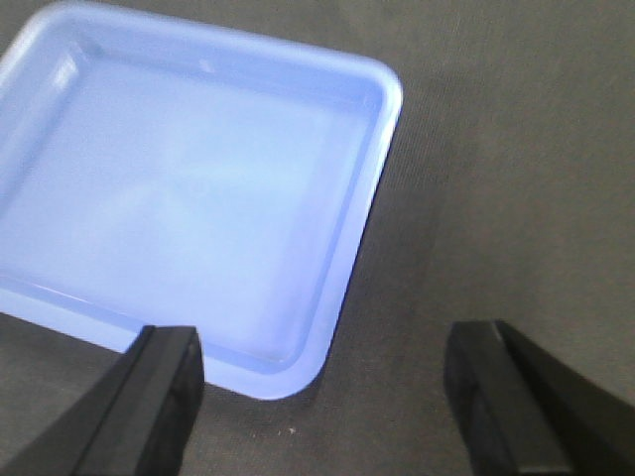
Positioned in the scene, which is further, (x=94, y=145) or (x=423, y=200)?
(x=94, y=145)

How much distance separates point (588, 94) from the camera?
403mm

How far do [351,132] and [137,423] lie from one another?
35.0 cm

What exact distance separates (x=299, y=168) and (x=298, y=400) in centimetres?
17.7

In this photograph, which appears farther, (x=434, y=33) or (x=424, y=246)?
(x=434, y=33)

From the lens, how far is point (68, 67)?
46.0 cm

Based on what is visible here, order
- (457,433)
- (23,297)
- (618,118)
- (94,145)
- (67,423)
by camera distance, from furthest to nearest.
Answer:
(94,145) → (618,118) → (23,297) → (457,433) → (67,423)

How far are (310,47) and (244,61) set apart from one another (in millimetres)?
65

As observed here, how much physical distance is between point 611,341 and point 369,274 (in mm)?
164

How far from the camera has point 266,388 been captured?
29.9cm

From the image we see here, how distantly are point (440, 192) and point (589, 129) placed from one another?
0.428ft

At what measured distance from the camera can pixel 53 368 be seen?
34.9 centimetres

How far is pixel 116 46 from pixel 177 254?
0.222m

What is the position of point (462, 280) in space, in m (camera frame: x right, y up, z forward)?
(0.104, -0.042, 0.351)

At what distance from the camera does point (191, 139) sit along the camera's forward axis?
0.419m

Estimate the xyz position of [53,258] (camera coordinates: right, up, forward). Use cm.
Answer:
(-20.6, -2.9, 38.6)

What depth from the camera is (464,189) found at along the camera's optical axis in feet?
1.243

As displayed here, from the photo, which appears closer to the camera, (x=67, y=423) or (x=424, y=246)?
(x=67, y=423)

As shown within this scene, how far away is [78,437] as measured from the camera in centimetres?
7.5

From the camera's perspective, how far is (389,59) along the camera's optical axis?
0.435 metres

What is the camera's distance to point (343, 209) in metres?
0.379

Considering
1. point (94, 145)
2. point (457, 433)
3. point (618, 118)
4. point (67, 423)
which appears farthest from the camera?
point (94, 145)

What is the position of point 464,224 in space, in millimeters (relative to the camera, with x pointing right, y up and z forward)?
(110, -2, 367)
